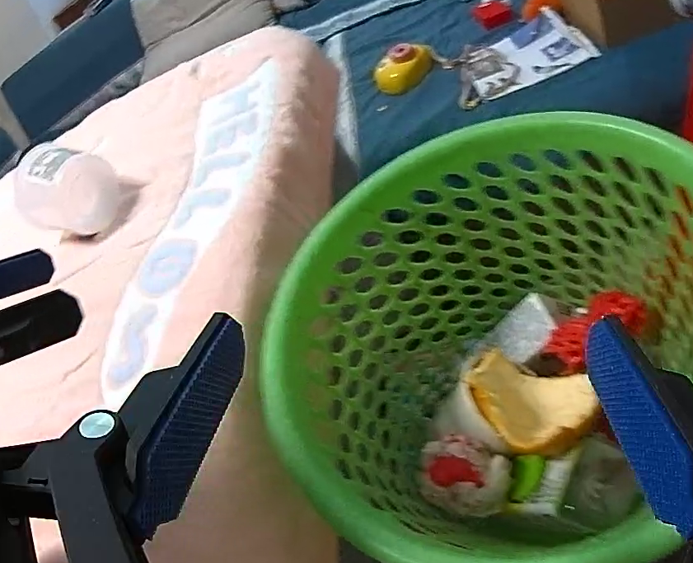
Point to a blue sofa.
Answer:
(521, 118)

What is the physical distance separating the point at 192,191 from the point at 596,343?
0.370 metres

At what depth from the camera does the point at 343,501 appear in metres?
0.205

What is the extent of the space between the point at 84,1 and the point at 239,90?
224.8 cm

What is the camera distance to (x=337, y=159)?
1.784 feet

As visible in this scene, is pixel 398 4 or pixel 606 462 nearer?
pixel 606 462

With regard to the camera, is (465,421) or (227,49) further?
(227,49)

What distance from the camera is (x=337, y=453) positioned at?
0.825 feet

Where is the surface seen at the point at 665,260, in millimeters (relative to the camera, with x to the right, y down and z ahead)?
(206, -6, 285)

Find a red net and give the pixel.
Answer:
[620,304]

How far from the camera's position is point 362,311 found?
332mm

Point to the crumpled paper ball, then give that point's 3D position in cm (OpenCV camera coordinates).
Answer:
(465, 466), at (7.1, 12.0, 30.3)

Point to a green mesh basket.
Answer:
(329, 264)

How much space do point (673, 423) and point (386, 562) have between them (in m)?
0.148

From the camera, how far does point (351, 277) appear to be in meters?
0.325

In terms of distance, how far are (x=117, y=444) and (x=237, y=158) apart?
1.198 ft

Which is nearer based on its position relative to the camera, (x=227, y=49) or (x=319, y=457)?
(x=319, y=457)

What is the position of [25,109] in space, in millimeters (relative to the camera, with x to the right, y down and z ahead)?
(-1616, -739, 2033)

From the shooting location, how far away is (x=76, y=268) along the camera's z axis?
0.425 meters

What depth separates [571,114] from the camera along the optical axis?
28.3 centimetres

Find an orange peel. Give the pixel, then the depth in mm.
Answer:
[535, 400], 303 mm

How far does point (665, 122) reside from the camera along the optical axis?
0.710m
